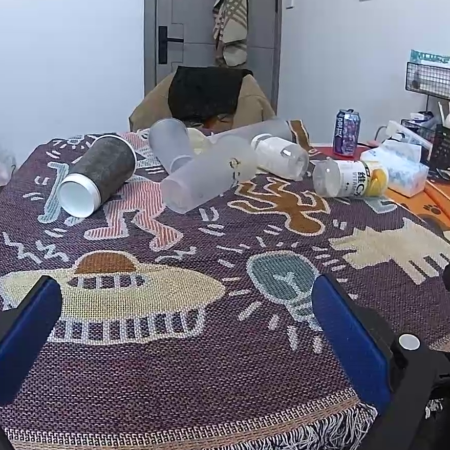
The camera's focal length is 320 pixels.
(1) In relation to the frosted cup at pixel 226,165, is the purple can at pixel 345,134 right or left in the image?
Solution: Right.
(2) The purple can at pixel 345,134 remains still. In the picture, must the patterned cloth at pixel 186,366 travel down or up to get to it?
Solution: Up.
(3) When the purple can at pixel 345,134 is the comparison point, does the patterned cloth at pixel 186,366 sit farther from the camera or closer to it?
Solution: Closer.
